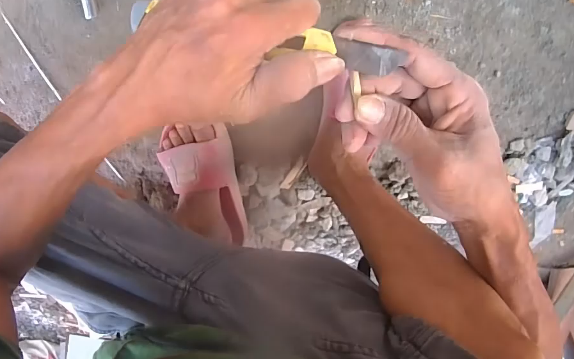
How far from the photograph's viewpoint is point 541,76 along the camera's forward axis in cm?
45.3

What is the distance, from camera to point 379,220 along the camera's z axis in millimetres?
371

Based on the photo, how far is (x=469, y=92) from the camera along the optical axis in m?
0.200

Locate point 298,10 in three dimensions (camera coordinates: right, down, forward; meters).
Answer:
(0.007, -0.091, 0.199)

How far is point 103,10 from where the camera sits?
0.401 m

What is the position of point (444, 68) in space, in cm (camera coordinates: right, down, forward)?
(8.7, -6.1, 20.1)

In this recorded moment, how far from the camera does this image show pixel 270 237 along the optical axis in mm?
705

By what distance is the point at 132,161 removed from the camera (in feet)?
1.965

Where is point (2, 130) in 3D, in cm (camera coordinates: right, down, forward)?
(-26.6, -4.6, 29.8)

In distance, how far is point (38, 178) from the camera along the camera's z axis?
220 mm

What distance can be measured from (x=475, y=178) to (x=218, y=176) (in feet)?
1.301

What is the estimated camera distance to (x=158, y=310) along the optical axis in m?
0.309

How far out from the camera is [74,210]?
309 millimetres
